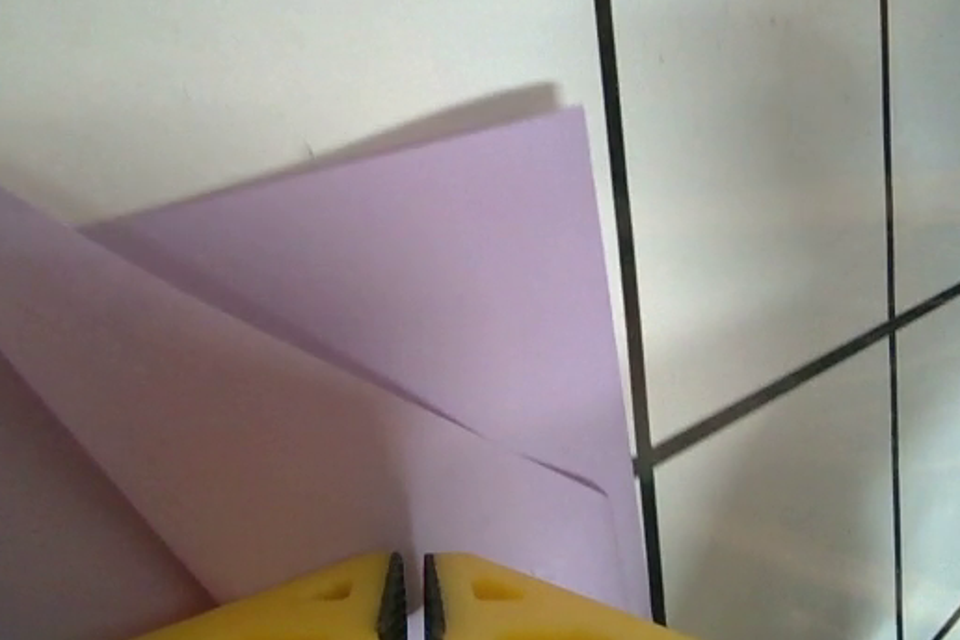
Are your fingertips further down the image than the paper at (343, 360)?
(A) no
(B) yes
B
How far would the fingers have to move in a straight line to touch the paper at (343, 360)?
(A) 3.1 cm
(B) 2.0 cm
A
